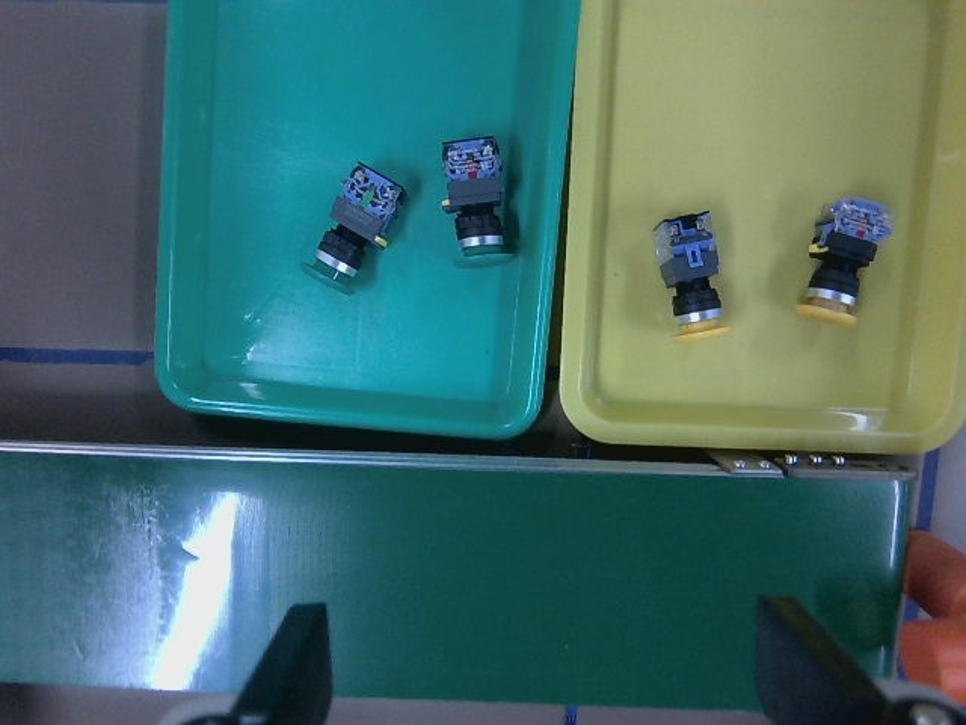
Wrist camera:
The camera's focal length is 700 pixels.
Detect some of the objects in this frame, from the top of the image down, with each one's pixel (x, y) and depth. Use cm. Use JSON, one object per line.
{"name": "green plastic tray", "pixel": [267, 106], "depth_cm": 45.5}
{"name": "yellow plastic tray", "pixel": [759, 114], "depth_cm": 45.4}
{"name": "orange plastic part", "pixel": [698, 331], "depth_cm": 43.3}
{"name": "orange plastic part", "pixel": [935, 580], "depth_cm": 43.0}
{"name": "orange plastic part", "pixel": [932, 653], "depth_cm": 38.2}

